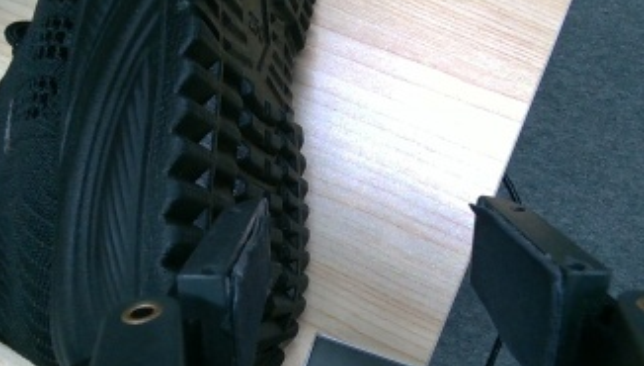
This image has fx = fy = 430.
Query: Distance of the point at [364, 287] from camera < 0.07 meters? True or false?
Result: false
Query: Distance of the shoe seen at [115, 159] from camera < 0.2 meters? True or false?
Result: true
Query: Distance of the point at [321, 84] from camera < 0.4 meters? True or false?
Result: true
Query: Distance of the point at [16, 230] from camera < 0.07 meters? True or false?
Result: false
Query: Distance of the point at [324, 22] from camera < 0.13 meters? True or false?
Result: false
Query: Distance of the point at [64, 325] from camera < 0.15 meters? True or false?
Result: true
